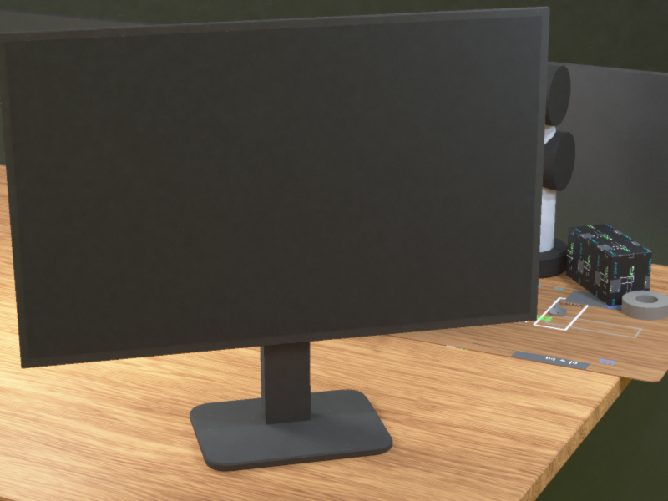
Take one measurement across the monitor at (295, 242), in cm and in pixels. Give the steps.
Physical span ~ 60.9 cm
Endpoints: (13, 256), (540, 231)
Span in pixels = sqrt((540 - 13)**2 + (256 - 231)**2) = 528 px
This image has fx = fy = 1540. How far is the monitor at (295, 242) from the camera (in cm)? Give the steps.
Distance = focal length * physical span / span in pixels = 1540 * 60.9 / 528 = 177.6 cm
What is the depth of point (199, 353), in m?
2.061
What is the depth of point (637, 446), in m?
2.635
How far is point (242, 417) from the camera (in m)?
1.848
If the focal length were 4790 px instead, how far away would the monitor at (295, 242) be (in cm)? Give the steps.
Distance = focal length * physical span / span in pixels = 4790 * 60.9 / 528 = 552.5 cm
